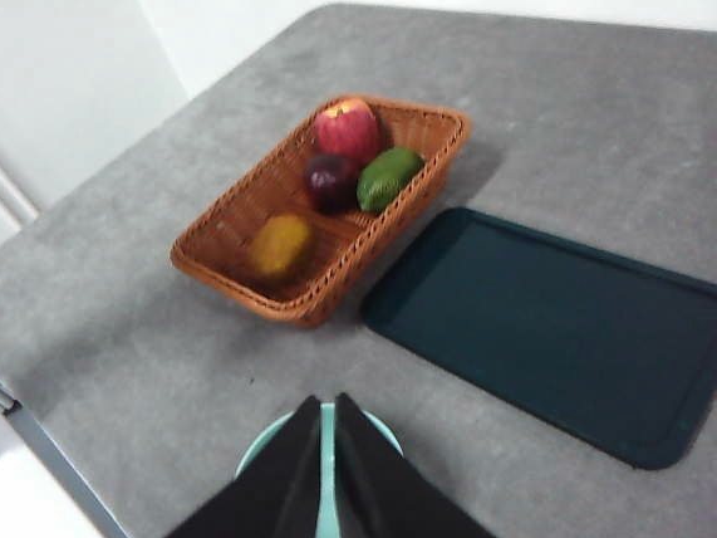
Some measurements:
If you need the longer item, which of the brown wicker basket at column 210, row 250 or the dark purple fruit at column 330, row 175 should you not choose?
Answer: the dark purple fruit
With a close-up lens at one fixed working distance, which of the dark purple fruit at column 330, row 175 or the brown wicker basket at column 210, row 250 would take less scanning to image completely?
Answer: the dark purple fruit
